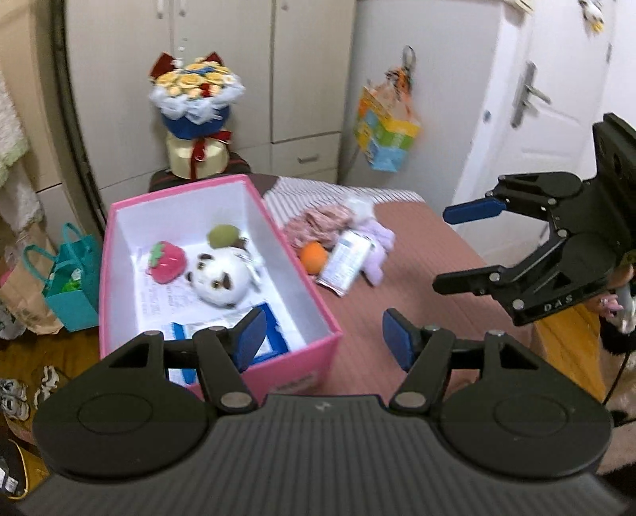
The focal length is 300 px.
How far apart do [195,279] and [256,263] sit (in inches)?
3.06

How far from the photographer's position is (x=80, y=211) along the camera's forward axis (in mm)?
919

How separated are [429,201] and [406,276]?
0.555 meters

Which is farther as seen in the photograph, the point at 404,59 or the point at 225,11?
the point at 404,59

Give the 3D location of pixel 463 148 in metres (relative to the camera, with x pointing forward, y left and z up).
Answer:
(0.732, -0.398, 0.269)

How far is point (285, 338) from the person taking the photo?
326 mm

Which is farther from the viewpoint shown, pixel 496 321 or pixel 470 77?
pixel 470 77

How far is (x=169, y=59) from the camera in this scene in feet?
2.000

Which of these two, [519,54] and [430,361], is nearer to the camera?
[430,361]

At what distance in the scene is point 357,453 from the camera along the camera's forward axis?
45 millimetres

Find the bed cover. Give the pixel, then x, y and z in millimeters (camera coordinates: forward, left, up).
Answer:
(417, 254), at (478, -162, -16)

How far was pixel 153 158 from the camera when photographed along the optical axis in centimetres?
88.1

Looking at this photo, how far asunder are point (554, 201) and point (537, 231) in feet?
4.673

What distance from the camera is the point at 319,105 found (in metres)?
1.109

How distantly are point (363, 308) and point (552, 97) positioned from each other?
98.7 cm

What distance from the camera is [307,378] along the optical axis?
10.22 inches

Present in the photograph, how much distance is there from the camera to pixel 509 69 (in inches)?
22.46

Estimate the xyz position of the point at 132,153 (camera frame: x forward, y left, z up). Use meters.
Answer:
(0.822, 0.634, 0.310)
